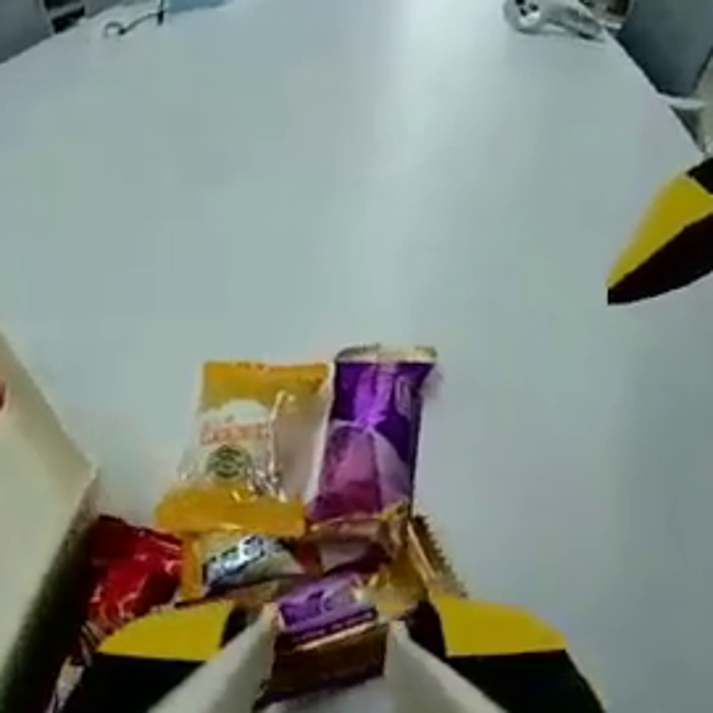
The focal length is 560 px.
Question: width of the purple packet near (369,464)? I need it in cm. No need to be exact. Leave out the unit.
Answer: 3

